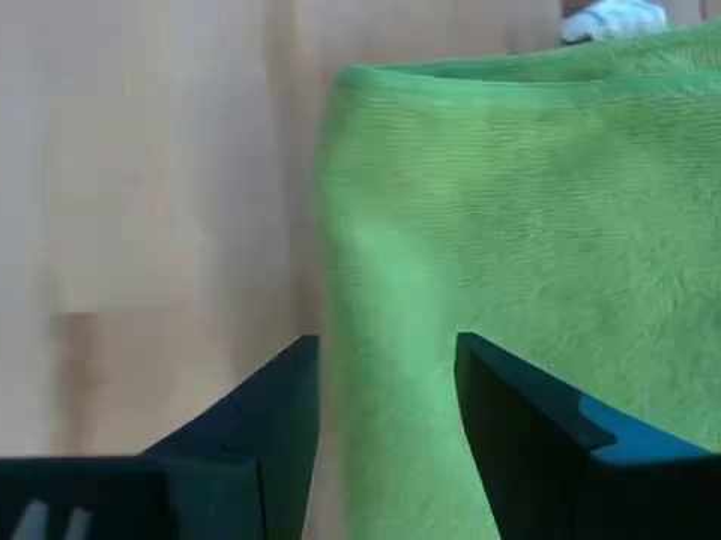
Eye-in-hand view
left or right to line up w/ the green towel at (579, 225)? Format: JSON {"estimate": "right"}
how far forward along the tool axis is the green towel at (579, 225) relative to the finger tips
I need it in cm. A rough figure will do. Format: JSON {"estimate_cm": 5}
